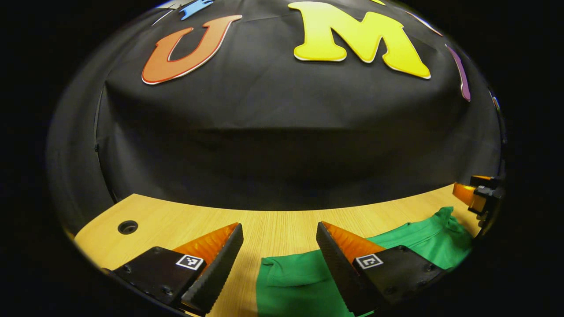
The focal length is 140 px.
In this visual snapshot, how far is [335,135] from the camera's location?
0.216 meters

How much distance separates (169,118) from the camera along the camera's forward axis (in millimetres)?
207

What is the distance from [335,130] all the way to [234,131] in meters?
0.165

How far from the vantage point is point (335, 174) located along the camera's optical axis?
0.245 meters

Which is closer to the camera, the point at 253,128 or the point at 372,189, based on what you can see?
the point at 253,128

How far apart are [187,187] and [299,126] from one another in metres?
0.281

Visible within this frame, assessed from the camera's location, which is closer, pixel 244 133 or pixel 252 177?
pixel 244 133

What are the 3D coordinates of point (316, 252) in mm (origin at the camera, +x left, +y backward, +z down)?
(-47, -151, 142)

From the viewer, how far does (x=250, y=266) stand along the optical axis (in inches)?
5.01

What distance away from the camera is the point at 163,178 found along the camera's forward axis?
263 mm

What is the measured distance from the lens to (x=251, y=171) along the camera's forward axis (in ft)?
0.812

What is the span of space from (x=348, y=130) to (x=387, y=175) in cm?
15.6

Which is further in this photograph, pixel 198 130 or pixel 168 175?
pixel 168 175

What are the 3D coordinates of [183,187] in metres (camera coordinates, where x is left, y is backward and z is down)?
(0.231, -0.268, 0.071)

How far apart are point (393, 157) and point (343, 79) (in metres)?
0.202

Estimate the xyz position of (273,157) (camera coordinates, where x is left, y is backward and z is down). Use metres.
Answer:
(0.013, -0.236, -0.006)

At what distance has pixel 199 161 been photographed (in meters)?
0.245

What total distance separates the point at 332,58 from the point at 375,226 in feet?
1.189

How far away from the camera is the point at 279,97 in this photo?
204 millimetres

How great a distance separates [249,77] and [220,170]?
0.198 m

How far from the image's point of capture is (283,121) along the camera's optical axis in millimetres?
212
